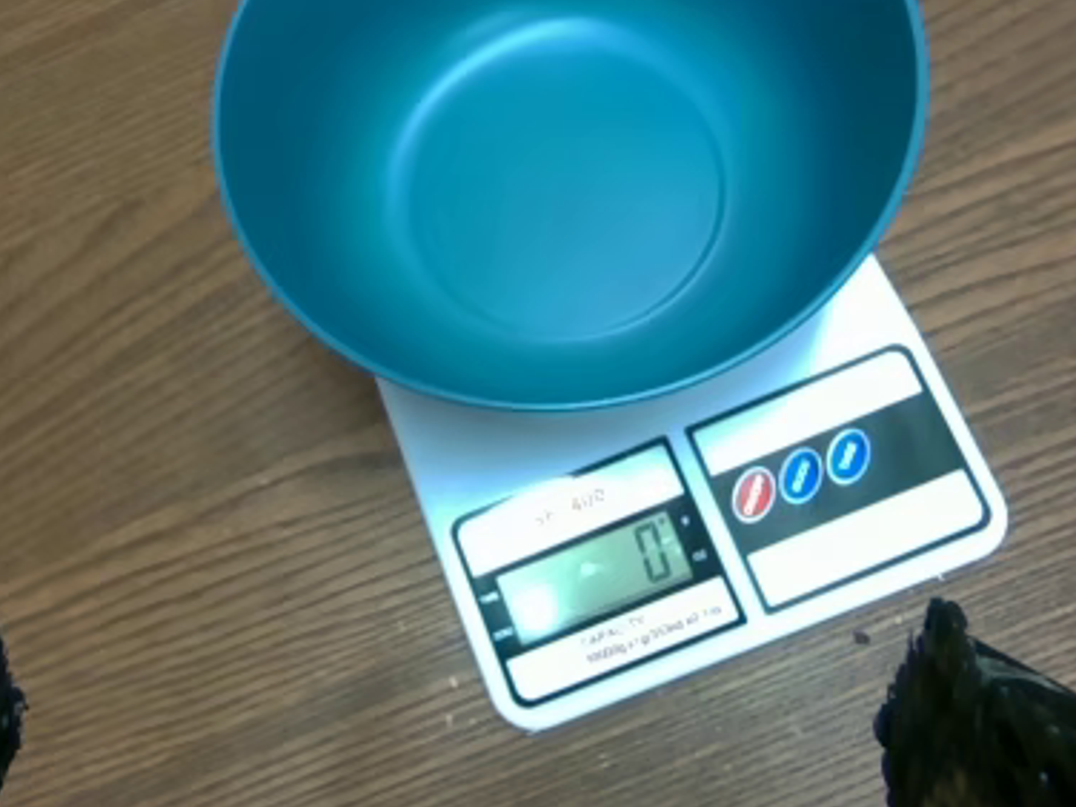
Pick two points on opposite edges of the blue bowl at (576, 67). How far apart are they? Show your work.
Physical size ≈ 16.6 cm
Edges: (216, 118), (922, 118)
Apparent size = 922 − 216 = 706 px
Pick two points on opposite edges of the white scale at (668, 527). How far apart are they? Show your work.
Physical size ≈ 15.2 cm
Edges: (441, 565), (940, 380)
Apparent size = √((940 − 441)² + (565 − 380)²) = 532 px
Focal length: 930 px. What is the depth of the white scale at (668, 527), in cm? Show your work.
Depth = focal length × physical size / apparent size = 930 × 15.2 / 532 = 26.6 cm
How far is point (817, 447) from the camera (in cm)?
26.4
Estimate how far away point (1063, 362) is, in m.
0.279
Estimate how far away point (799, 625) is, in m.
0.256
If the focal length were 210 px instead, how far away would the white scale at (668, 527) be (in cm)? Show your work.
Depth = focal length × physical size / apparent size = 210 × 15.2 / 532 = 6.0 cm
